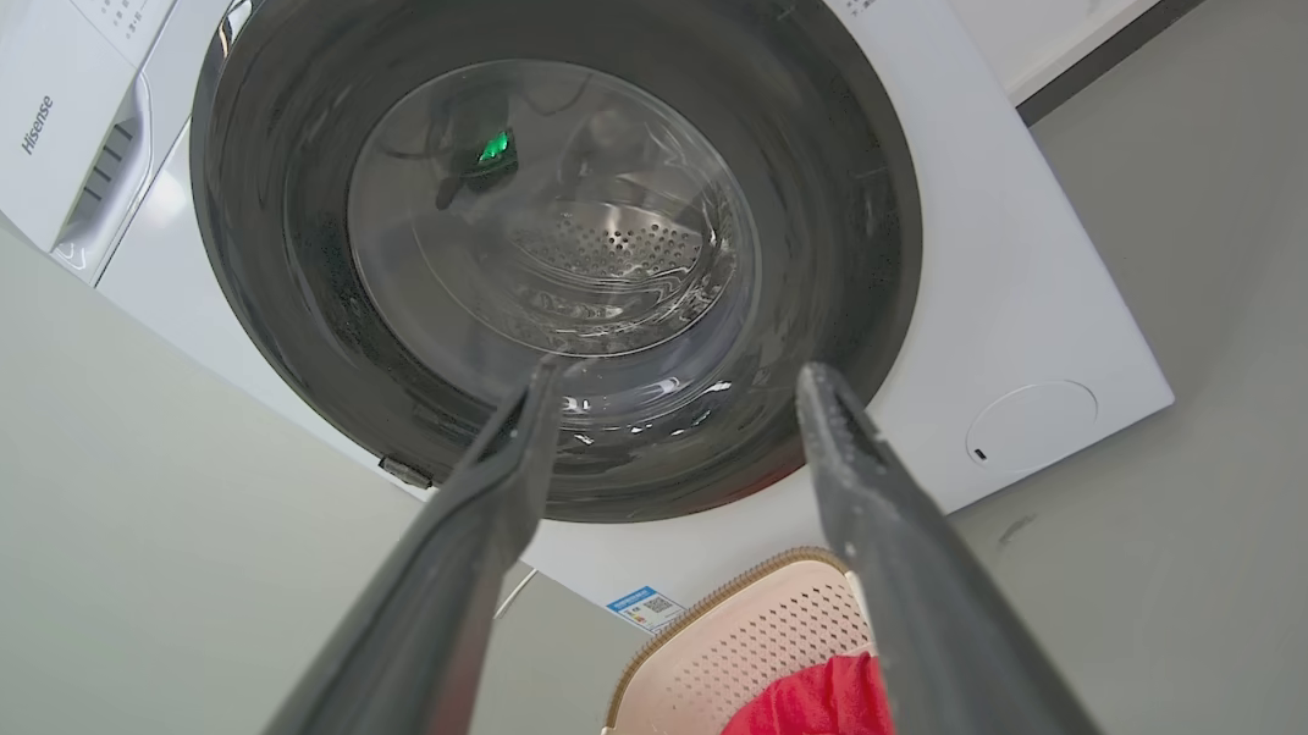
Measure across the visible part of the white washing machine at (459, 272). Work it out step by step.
Physical size ≈ 84.9 cm
Opposite edges: (73, 272), (1107, 272)
Apparent size = 1107 - 73 = 1034 px
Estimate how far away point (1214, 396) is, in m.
0.554
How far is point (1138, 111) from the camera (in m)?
0.843
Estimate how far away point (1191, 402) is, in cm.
56.5
